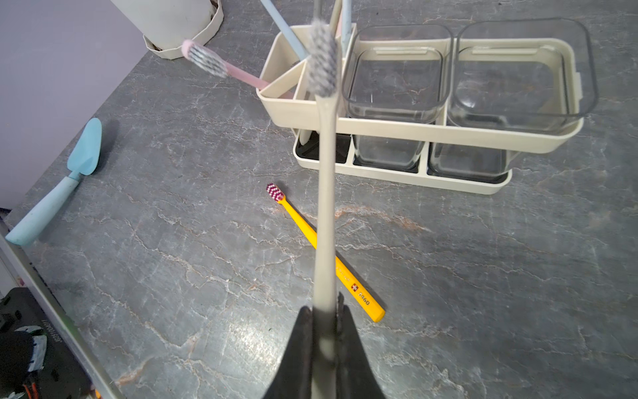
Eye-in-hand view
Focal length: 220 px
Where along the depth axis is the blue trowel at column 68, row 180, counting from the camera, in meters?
0.352 meters

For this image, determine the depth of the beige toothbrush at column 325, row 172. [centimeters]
9.8 centimeters

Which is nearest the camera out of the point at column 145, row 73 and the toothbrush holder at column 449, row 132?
the toothbrush holder at column 449, row 132

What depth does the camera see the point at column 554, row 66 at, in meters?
0.159 meters

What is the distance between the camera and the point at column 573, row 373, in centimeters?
17.4 centimeters

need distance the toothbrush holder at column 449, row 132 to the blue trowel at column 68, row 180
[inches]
20.7 inches

